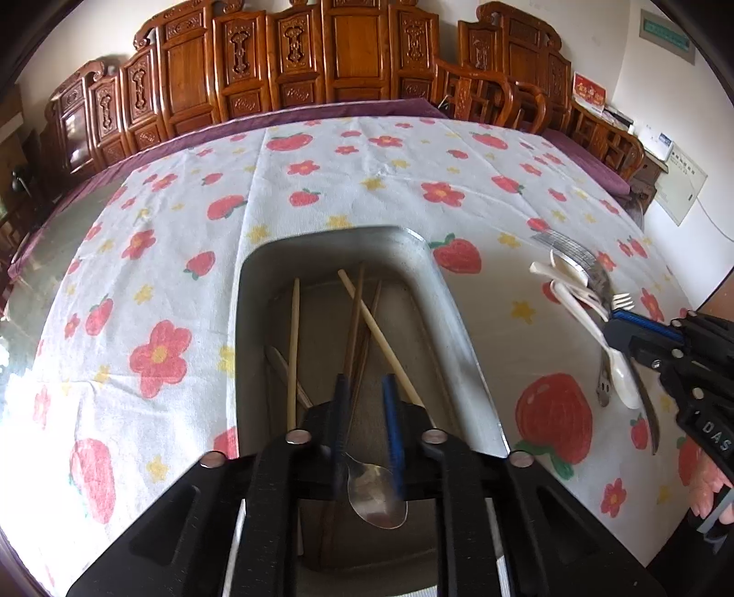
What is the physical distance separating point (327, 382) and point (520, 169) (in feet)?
1.488

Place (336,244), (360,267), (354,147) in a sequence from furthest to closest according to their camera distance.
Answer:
(354,147) > (360,267) > (336,244)

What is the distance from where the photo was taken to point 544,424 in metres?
0.163

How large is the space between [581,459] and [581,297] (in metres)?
0.152

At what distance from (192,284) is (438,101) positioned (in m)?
1.181

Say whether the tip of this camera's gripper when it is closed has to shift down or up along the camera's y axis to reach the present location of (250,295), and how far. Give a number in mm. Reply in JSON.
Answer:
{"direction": "up", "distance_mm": 45}

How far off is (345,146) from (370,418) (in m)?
0.388

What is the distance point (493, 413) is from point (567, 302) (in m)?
0.174

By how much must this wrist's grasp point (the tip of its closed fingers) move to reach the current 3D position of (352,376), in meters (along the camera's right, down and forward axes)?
(-0.009, 0.007, 0.052)

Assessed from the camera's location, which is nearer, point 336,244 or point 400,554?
point 400,554

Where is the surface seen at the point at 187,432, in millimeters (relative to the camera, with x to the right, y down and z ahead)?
(-124, 83, 153)

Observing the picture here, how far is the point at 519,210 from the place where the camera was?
0.997 ft

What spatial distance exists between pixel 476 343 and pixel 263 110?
1.180m

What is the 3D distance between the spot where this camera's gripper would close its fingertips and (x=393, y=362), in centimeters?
5.5

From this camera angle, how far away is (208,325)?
0.202 meters

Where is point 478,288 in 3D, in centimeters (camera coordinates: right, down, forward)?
(9.6, -2.1, 23.0)

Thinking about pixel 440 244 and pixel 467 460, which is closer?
pixel 467 460

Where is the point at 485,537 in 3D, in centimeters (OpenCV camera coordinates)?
(2.4, 4.6, 4.0)

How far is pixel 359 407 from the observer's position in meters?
0.172

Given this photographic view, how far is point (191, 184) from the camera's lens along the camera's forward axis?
0.332m

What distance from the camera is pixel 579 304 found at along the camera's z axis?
209 millimetres

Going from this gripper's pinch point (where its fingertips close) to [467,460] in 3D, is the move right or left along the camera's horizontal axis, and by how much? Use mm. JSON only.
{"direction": "right", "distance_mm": 28}

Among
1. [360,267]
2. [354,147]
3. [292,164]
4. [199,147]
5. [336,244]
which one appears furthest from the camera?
[199,147]

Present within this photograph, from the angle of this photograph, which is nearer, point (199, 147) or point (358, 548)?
point (358, 548)

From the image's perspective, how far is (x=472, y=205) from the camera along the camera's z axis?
301 millimetres

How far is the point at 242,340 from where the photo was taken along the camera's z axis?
14.5 cm

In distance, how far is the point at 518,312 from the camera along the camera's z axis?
216 mm
